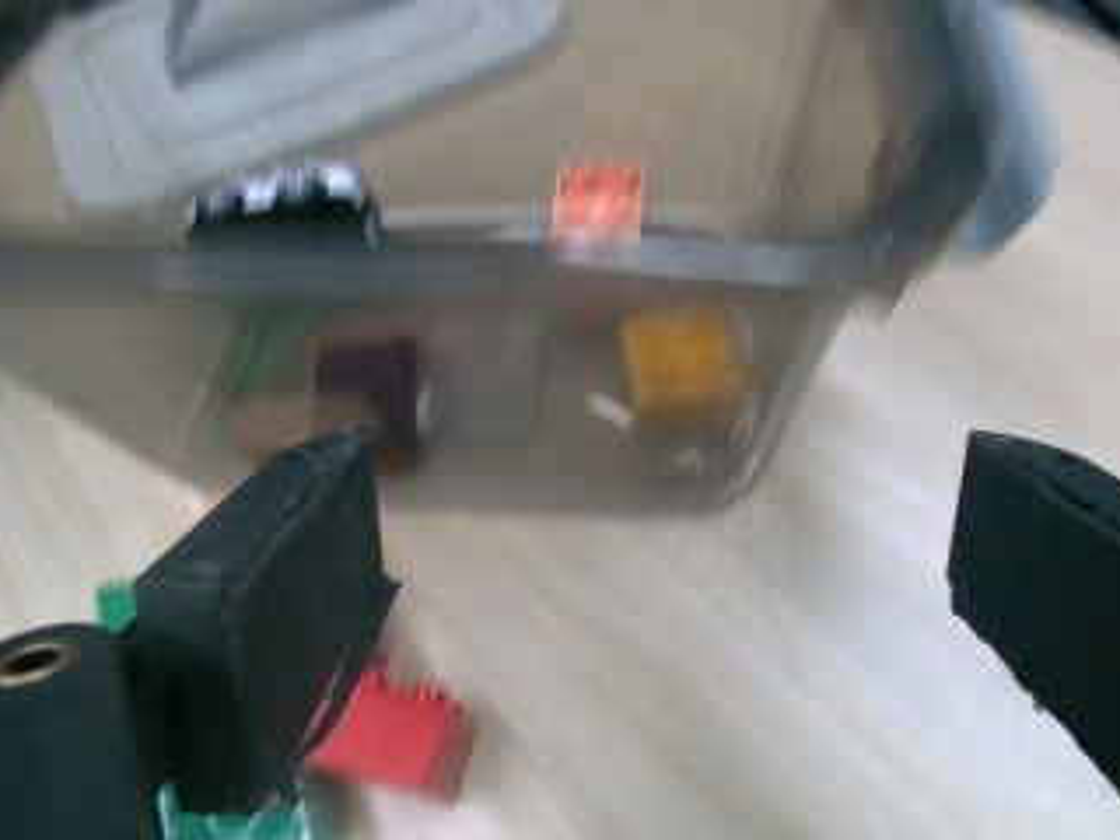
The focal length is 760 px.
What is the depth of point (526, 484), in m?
0.23
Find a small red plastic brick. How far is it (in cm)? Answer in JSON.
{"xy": [400, 743], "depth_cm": 17.3}
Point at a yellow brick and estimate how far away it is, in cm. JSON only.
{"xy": [684, 369], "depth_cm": 15.8}
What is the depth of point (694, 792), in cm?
19.2
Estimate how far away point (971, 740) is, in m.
0.19
